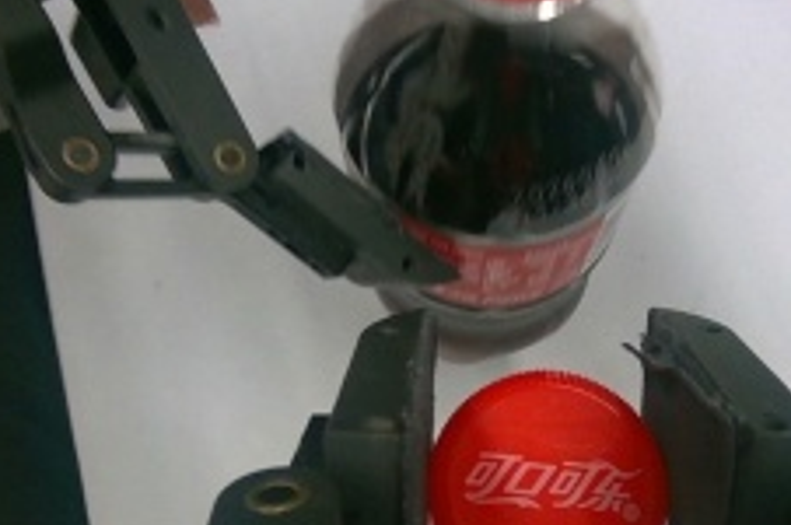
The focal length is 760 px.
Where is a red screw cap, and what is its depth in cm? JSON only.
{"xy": [544, 491], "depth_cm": 7.9}
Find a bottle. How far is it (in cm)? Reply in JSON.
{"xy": [491, 103], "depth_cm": 11.9}
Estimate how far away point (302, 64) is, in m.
0.293
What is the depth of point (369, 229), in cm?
13.7
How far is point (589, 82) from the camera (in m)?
0.119
